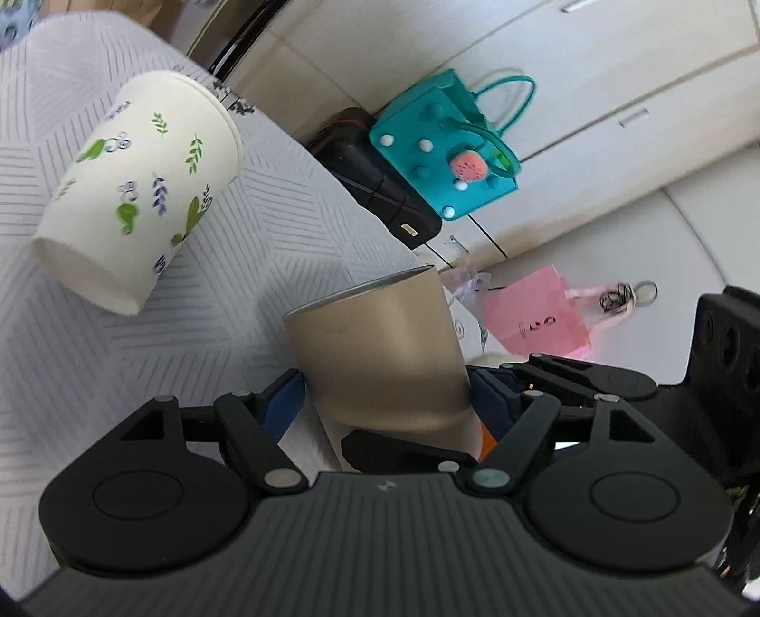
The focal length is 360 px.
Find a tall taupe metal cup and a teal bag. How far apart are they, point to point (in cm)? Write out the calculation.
Tall taupe metal cup: pixel (378, 354), depth: about 12.5 cm
Teal bag: pixel (433, 134), depth: about 64.7 cm
Gap in the image plane: about 35.0 cm
Depth gap = 64.7 - 12.5 = 52.2 cm
Total distance = sqrt(gap in the image plane^2 + depth gap^2) = sqrt(35.0^2 + 52.2^2) = 62.8 cm
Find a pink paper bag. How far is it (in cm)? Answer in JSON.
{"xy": [531, 315], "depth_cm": 94.7}
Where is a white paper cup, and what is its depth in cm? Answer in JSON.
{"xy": [165, 151], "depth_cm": 9.8}
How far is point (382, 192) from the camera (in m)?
0.746
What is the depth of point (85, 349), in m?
0.103
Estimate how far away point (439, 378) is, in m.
0.131
